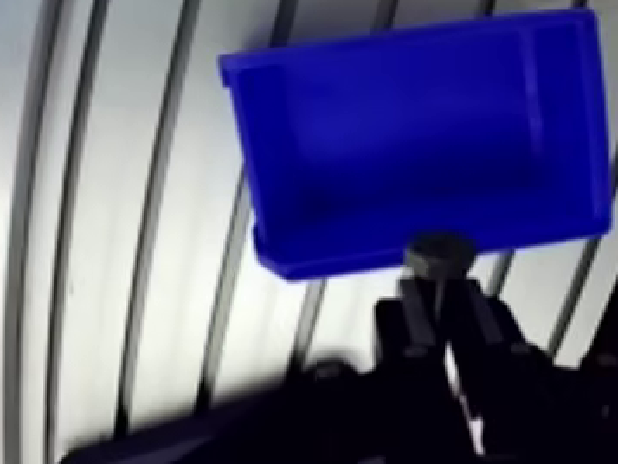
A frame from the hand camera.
Input: How far is pixel 305,19 to pixel 371,260? Report lengths in centimeters. Answer in JSON.
Output: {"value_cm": 13.0}
Input: please estimate depth for pixel 137,78
Report lengths in centimeters. Answer in JSON.
Output: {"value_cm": 34.2}
Input: is pixel 291,345 closer than 20 centimetres to the camera
Answer in JSON.
Output: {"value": false}
Input: Is pixel 305,19 less than 69 centimetres away from where the picture was taken? Answer in JSON.
Output: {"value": true}
Input: From this vantage point, how far off is pixel 390,303? Report lengths in centimeters. Answer in JSON.
Output: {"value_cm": 16.9}
Input: Could you figure out which of pixel 42,194 and pixel 371,260 is farther away? Answer in JSON.
Output: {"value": "pixel 42,194"}
Input: How far back from the lens is pixel 206,165? Report lengths in centimeters. Answer in JSON.
Output: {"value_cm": 35.5}
